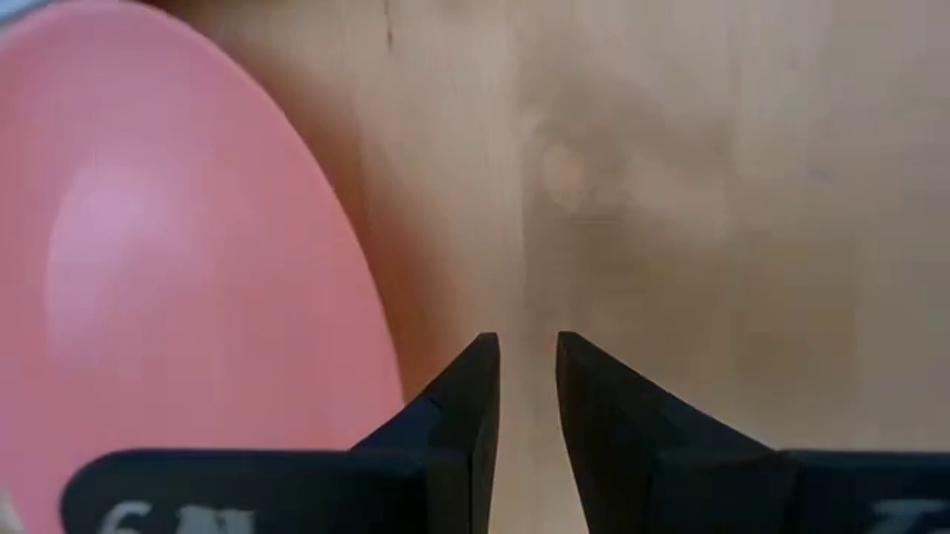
The distance from the gripper fingertips to the plate @ (164,267) is what?
1. 8.4 cm 2. 14.6 cm
2. 14.6 cm

